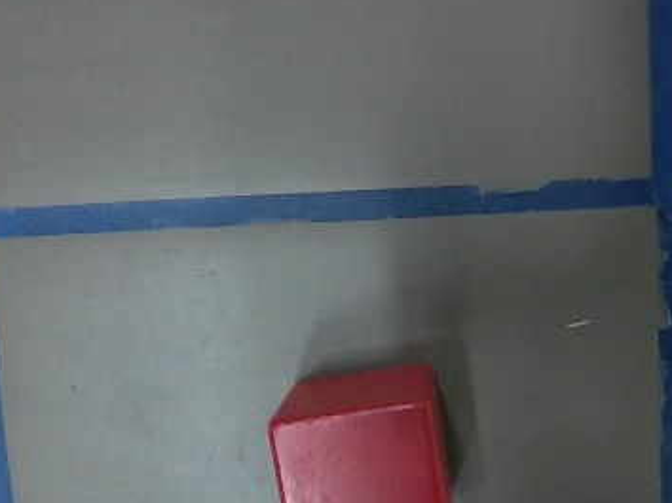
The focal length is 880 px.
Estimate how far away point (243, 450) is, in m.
0.31
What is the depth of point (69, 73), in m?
0.29
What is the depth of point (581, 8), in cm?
28.2
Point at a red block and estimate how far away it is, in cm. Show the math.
Location: (357, 439)
Endpoints: (280, 482), (445, 458)
Size in the image = sqrt((445 - 280)^2 + (482 - 458)^2) = 167 px
True size ≈ 4.9 cm
Depth = focal length * true size / size in the image = 880 * 4.9 / 167 = 25.8 cm
